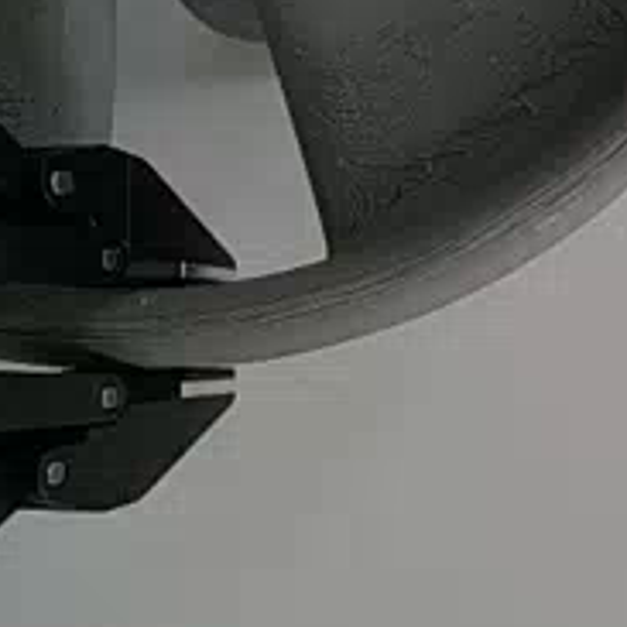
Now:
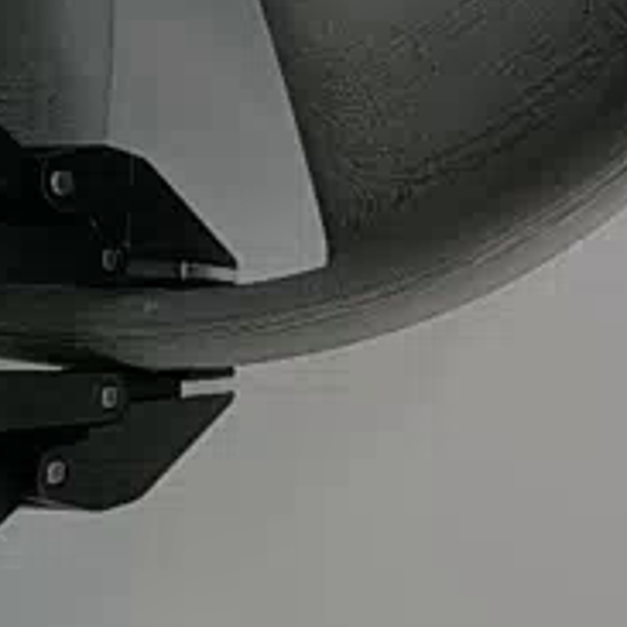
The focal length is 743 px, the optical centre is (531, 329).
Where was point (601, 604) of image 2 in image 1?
[566, 566]
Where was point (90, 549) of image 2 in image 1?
[174, 537]
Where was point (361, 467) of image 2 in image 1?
[377, 467]
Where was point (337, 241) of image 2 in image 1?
on the gripper
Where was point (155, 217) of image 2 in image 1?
on the gripper
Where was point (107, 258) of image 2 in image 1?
on the gripper
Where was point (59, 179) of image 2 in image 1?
on the gripper
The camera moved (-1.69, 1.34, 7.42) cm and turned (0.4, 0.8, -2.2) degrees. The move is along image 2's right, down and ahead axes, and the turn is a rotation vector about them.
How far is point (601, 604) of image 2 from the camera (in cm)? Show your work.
In image 1: (566, 566)
Lens distortion: small
Without the rotation = (566, 566) rotated by (-0.4, -0.8, 2.2) degrees = (546, 573)
Disparity in x = 546 - 601 = -55 px
Pixels from centre = 546 - 531 = 15 px
Depth = (focal length × move right - pixels from centre × move ahead) / disparity = (743 × (-1.69) - 15 × 7.42) / (-55) = (-1255.67 - 111.3) / (-55) = -1366.97 / (-55) = 24.9 cm
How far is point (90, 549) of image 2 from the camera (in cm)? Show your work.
In image 1: (174, 537)
Lens distortion: small
Without the rotation = (174, 537) rotated by (-0.4, -0.8, 2.2) degrees = (153, 530)
Disparity in x = 153 - 90 = 63 px
Pixels from centre = 153 - 531 = -378 px
Depth = (focal length × move right - pixels from centre × move ahead) / disparity = (743 × (-1.69) - (-378) × 7.42) / 63 = (-1255.67 - (-2804.76)) / 63 = 1549.09 / 63 = 24.6 cm
